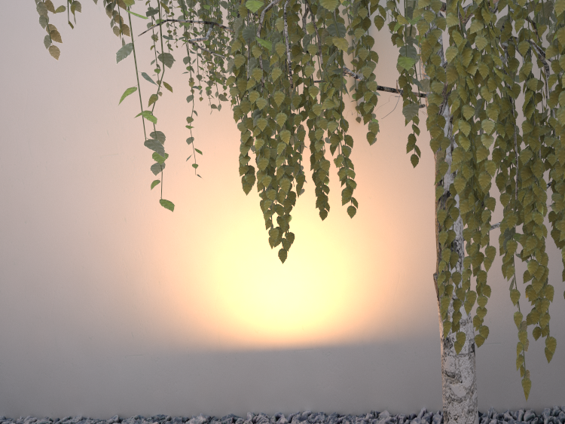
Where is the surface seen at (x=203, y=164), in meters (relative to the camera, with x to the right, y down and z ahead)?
(-0.31, -0.19, 2.85)

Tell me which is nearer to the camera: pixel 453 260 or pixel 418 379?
pixel 453 260

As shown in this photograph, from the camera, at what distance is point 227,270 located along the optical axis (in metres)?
2.85

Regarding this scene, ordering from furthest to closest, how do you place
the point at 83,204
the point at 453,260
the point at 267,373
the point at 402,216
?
the point at 83,204 → the point at 267,373 → the point at 402,216 → the point at 453,260

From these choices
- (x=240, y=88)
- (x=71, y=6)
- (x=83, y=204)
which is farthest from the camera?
(x=83, y=204)

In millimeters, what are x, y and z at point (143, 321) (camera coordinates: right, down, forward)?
(-568, 478, 3044)

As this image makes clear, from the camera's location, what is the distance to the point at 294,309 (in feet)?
8.98

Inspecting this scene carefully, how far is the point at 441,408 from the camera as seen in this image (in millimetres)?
2493

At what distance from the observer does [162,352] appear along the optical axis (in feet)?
9.90

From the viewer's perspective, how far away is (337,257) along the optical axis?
8.64 feet

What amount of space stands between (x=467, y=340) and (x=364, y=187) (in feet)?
2.91

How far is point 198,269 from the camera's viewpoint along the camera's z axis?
9.54 feet

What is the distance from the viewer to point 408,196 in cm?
248

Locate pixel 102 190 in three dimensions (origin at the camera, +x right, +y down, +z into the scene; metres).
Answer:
(-0.74, -0.09, 3.07)

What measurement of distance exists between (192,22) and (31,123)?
191 cm

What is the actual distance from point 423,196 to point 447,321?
144cm

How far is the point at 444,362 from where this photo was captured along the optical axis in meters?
1.89

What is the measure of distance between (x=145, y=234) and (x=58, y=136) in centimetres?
57

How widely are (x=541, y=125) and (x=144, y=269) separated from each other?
2.22 meters

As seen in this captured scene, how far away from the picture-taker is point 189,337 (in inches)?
116

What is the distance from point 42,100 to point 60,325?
0.99 m

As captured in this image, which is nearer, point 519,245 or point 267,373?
point 519,245

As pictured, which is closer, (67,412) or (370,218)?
(370,218)
